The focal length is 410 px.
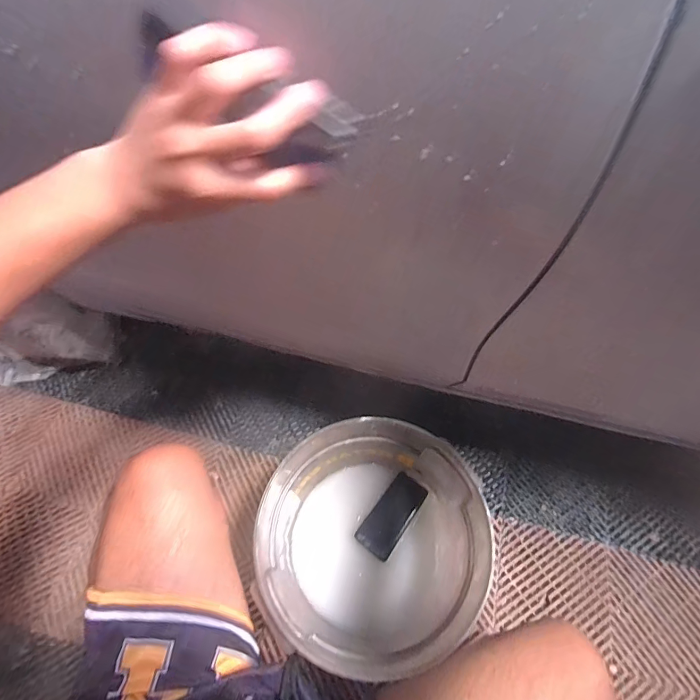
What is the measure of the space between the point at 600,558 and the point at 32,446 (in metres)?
1.167

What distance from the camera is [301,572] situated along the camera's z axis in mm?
684

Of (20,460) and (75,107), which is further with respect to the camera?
(20,460)

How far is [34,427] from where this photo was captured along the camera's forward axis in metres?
0.905

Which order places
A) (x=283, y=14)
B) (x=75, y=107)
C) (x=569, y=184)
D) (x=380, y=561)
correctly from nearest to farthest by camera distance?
1. (x=283, y=14)
2. (x=569, y=184)
3. (x=75, y=107)
4. (x=380, y=561)

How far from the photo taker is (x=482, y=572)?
0.533 m

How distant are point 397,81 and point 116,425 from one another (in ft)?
3.002

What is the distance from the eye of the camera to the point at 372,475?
0.768 m

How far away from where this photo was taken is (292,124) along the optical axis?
0.271 metres

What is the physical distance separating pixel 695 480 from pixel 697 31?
0.870m

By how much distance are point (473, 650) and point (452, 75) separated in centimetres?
60.6

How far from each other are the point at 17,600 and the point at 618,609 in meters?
1.060

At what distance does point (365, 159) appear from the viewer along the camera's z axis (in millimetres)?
323

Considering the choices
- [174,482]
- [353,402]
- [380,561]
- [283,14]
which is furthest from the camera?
[353,402]

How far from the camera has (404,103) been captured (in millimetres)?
282

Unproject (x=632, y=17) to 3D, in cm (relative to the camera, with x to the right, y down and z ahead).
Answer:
(14.9, -17.6, 21.9)

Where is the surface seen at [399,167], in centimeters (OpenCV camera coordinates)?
(3.9, -14.2, 32.2)

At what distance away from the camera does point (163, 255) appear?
0.956 metres

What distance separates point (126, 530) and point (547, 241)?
0.558 m

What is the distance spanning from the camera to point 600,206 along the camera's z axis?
0.312 metres

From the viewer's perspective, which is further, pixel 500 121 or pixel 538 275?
pixel 538 275

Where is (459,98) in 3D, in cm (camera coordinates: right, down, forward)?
(7.1, -16.4, 27.0)
